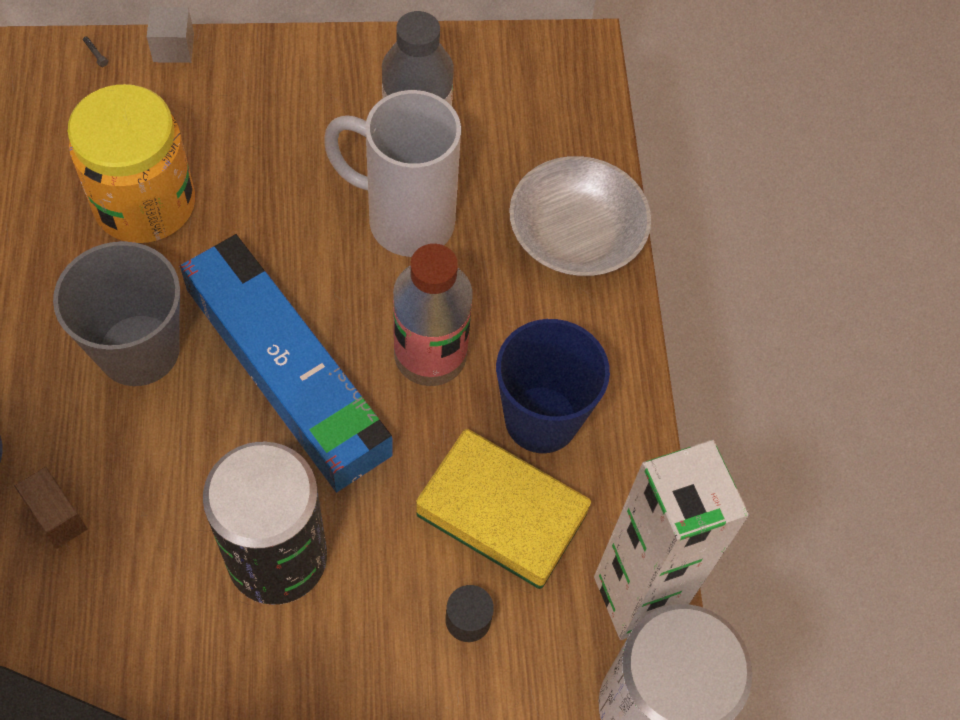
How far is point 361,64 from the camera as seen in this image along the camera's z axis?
1054 mm

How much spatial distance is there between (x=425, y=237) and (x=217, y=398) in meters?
0.190

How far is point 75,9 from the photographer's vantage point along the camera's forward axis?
4.033 feet

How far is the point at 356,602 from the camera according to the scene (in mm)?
852

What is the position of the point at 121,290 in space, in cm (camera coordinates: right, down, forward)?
(-25.1, -4.9, 91.0)

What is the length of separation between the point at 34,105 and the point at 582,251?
0.444 meters

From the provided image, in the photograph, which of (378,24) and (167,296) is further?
(378,24)

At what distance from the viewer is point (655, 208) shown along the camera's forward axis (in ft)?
6.218

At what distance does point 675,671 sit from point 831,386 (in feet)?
3.669

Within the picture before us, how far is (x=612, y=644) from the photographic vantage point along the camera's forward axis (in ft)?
2.783

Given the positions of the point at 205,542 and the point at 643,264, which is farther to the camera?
the point at 643,264

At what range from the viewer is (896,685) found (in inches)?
62.77

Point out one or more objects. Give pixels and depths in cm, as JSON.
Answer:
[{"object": "block", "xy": [51, 507], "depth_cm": 83.7}, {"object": "box", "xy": [669, 534], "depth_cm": 68.2}]

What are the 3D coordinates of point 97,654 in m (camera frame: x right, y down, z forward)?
(-0.243, 0.187, 0.828)

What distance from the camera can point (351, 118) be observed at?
90.7 centimetres

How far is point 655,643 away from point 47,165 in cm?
58.9

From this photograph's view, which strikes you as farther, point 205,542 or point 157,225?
point 157,225

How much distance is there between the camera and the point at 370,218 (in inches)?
38.14
